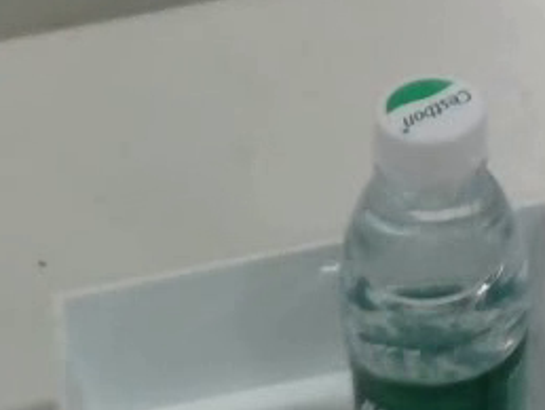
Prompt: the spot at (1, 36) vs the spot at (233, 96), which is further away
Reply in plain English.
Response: My answer is the spot at (1, 36).

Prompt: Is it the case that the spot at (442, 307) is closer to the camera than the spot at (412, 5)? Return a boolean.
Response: True

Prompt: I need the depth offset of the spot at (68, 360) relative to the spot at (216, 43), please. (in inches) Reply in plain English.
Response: Estimated -9.8 inches.

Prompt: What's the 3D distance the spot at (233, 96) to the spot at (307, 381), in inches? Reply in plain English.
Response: About 8.4 inches apart.

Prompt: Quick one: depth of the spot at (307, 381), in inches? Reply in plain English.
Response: It's 20.3 inches away.

